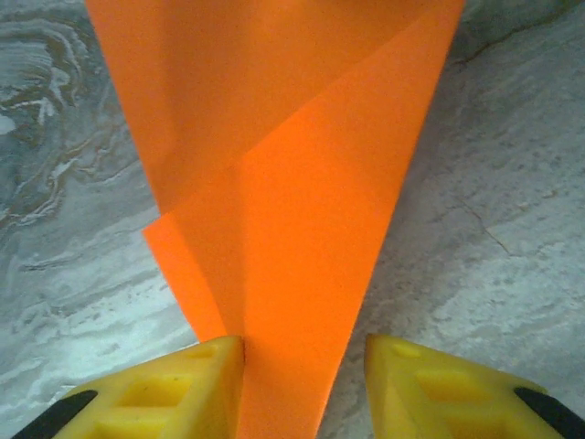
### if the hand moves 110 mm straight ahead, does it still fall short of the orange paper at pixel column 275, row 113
No.

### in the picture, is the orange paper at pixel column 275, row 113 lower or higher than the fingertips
The orange paper at pixel column 275, row 113 is higher in the picture.

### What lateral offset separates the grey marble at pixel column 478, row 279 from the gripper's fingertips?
For the grey marble at pixel column 478, row 279: 4.9 cm to the right.

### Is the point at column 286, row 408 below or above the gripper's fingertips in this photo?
In the photo, the point at column 286, row 408 is below the gripper's fingertips.

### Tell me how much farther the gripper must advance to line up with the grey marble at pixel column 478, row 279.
Roughly 1.4 cm.

